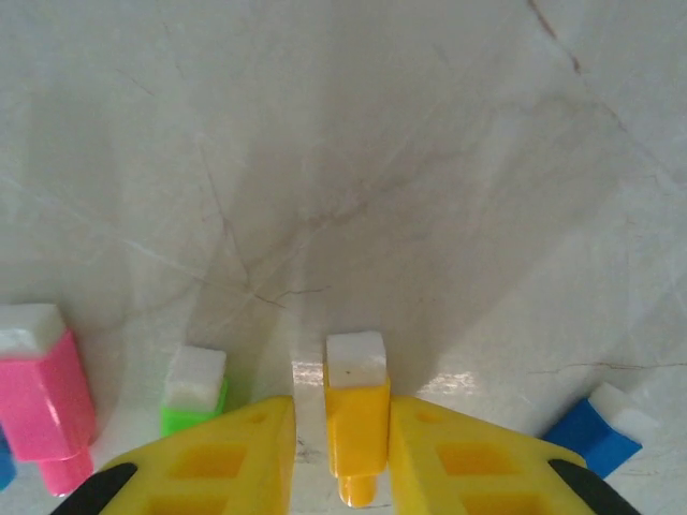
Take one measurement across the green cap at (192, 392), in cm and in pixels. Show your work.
Physical size ≈ 1.2 cm
Edge pixels: (164, 388), (224, 398)
Apparent size = √((224 - 164)² + (398 - 388)²) = 61 px
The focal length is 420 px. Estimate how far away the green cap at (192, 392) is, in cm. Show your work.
Depth = focal length · physical size / apparent size = 420 · 1.2 / 61 = 8.3 cm
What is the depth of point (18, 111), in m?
0.067
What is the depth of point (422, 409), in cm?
8.1
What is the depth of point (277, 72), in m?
0.067
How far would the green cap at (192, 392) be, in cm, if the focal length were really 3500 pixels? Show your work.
Depth = focal length · physical size / apparent size = 3500 · 1.2 / 61 = 68.9 cm
